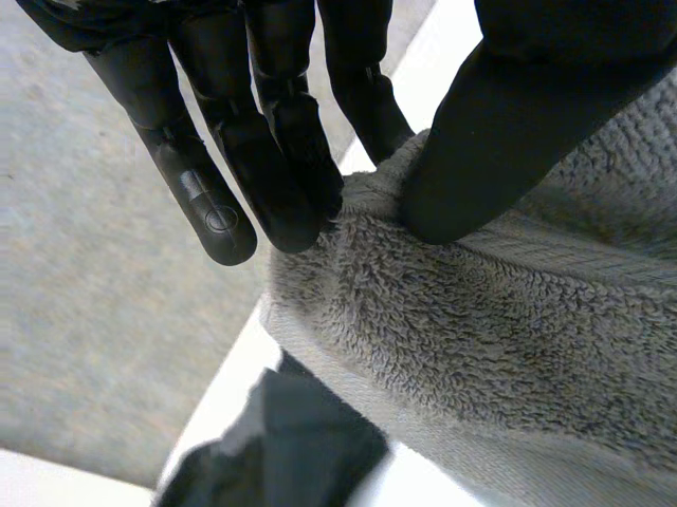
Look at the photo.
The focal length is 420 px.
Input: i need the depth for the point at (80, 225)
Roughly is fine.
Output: The camera is 0.57 meters from the point at (80, 225).
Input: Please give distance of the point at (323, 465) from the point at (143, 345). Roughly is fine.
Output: About 0.48 meters apart.
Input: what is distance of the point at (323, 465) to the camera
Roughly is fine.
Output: The camera is 0.23 meters from the point at (323, 465).
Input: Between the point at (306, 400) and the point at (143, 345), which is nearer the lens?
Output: The nearer one is the point at (306, 400).
